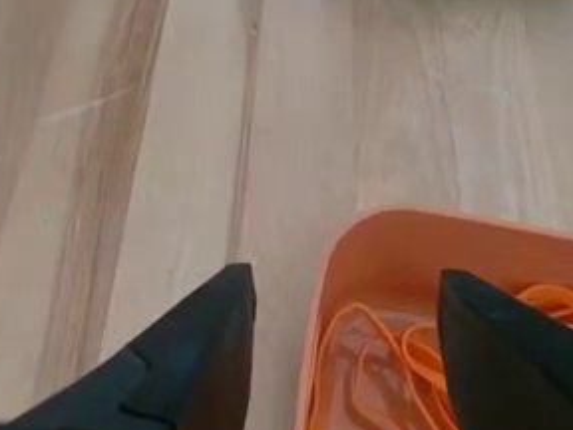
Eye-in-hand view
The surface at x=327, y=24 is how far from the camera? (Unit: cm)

Approximately 32 centimetres.

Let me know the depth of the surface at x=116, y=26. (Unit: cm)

I'd estimate 31 centimetres.

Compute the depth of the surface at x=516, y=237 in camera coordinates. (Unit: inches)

The surface at x=516, y=237 sits about 8 inches away.

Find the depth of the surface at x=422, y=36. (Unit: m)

That's 0.32 metres.

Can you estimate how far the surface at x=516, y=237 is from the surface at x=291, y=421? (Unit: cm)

Looks like 10 centimetres.

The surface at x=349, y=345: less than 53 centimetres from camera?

yes

